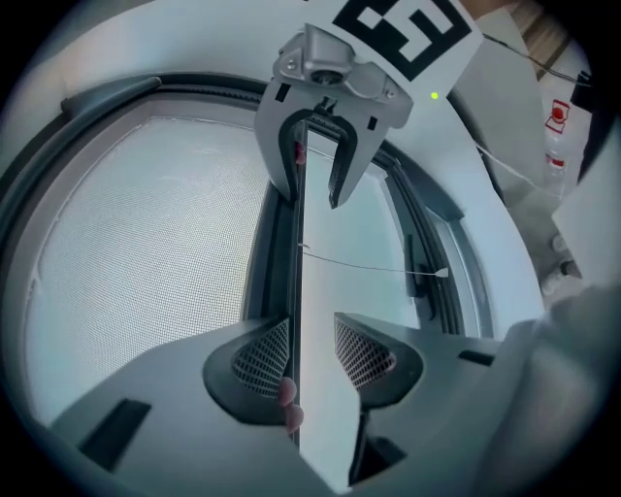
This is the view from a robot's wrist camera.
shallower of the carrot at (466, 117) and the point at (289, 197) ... not in view
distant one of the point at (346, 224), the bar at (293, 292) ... the point at (346, 224)
